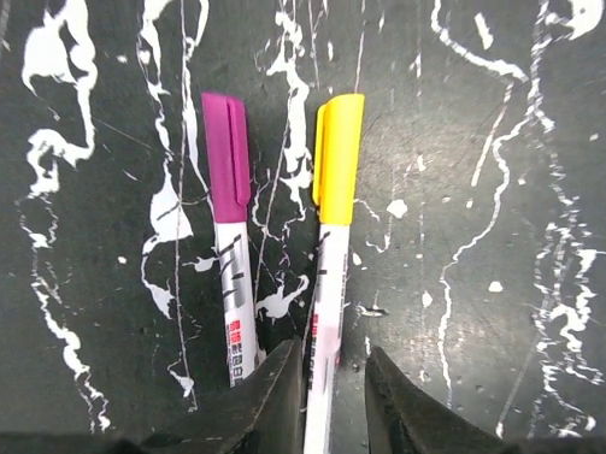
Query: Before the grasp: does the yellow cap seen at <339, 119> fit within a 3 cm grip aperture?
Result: yes
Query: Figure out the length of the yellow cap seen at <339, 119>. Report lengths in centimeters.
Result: ~4.0 cm
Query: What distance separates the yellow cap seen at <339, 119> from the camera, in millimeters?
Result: ~149 mm
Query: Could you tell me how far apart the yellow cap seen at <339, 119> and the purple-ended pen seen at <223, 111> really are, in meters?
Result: ~0.036 m
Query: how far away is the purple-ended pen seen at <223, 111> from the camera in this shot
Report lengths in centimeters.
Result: ~14.7 cm
